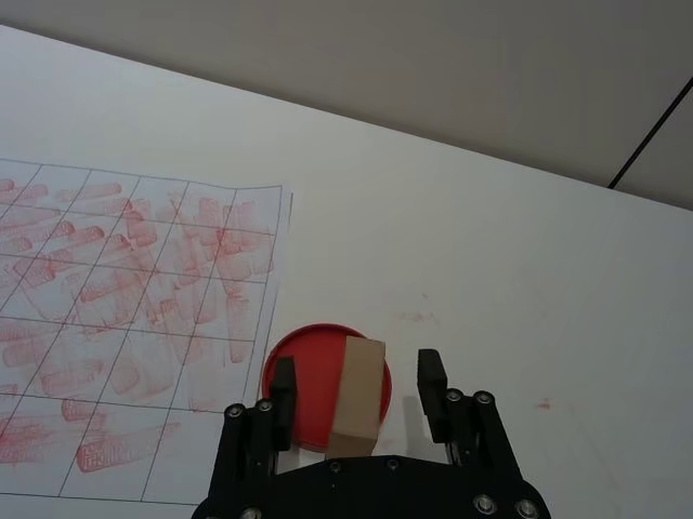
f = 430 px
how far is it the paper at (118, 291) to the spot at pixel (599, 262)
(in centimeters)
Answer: I'd say 30.4 cm.
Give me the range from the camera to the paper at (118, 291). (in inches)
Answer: Around 8.7 in.
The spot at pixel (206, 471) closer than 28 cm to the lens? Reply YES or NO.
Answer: YES.
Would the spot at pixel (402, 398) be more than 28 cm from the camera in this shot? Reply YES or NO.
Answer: NO.
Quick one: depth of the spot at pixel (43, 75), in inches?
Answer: 12.7 in.
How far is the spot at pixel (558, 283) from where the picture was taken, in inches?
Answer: Roughly 10.9 in from the viewpoint.
